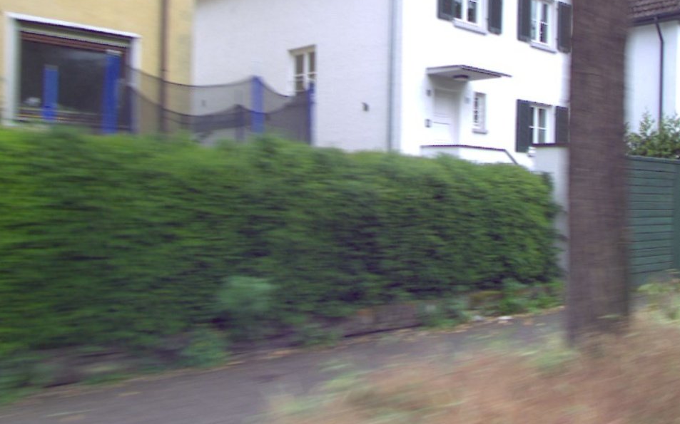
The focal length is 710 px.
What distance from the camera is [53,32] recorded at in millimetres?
10904

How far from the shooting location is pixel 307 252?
614cm

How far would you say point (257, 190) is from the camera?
5.78 meters

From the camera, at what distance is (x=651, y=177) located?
10187 mm

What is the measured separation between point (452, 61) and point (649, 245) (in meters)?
7.46

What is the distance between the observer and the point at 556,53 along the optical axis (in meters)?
19.3

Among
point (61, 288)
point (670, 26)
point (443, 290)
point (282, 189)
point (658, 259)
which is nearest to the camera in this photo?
point (61, 288)

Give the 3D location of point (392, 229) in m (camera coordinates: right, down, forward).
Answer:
(0.51, 0.17, 6.83)

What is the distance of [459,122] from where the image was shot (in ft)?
54.9

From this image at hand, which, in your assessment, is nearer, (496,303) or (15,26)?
(496,303)

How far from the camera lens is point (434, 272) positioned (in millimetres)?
7280

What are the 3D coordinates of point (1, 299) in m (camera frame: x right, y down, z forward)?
(-2.19, 0.55, 4.62)

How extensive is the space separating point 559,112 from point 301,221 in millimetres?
15094

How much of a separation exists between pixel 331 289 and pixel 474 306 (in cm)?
197

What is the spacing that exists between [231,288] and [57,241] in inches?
51.5

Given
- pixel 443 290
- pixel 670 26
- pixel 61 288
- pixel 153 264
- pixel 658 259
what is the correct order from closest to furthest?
pixel 61 288
pixel 153 264
pixel 443 290
pixel 658 259
pixel 670 26

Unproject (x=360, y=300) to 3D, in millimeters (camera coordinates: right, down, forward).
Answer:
(202, 815, 6819)

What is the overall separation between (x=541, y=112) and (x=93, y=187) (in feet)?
54.5

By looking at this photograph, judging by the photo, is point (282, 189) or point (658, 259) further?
point (658, 259)

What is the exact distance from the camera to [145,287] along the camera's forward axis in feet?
18.0

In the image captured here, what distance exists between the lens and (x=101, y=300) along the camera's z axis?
501 cm

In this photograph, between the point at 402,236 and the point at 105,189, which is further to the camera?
the point at 402,236

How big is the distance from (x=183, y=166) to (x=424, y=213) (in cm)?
267
